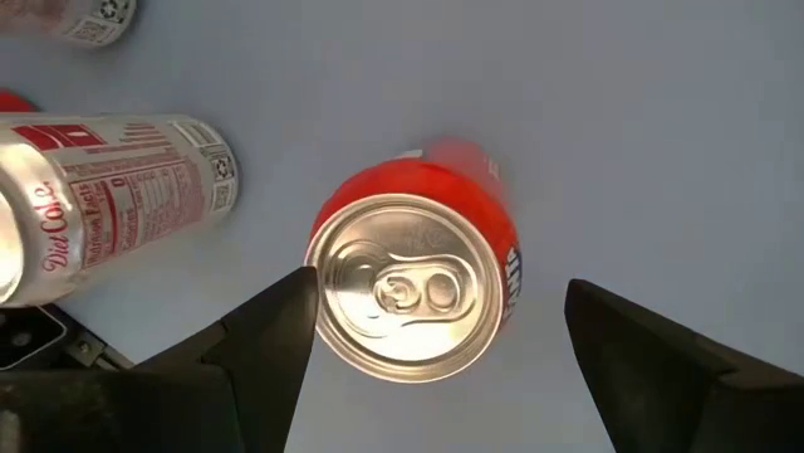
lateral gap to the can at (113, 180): 11.7 cm to the left
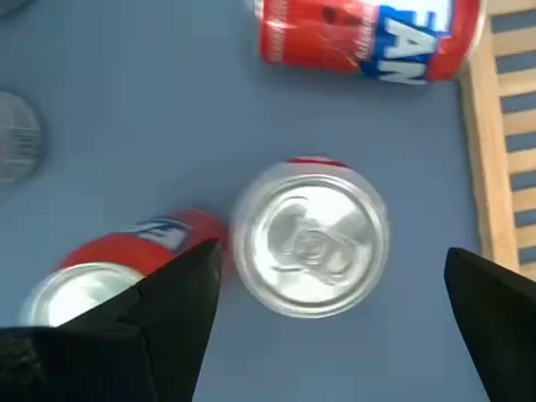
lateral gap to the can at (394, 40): 3.0 cm to the right
